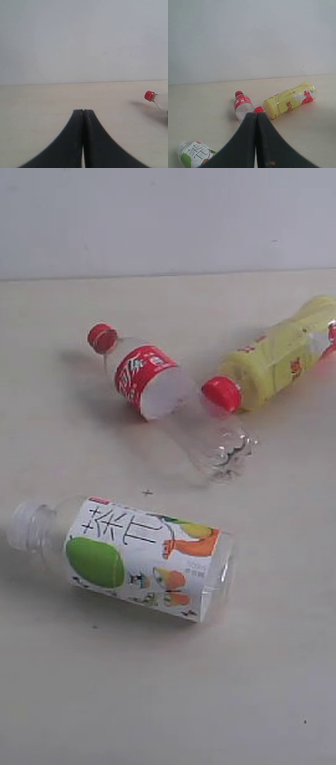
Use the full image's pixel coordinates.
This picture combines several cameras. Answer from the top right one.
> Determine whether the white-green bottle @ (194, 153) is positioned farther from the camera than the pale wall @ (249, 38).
No.
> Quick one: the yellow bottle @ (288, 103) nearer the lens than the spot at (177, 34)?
Yes.
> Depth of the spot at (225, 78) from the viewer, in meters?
0.876 m.
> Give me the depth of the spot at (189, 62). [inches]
35.6 in.
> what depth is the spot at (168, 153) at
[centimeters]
52.7 cm.
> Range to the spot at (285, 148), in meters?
0.075 m.
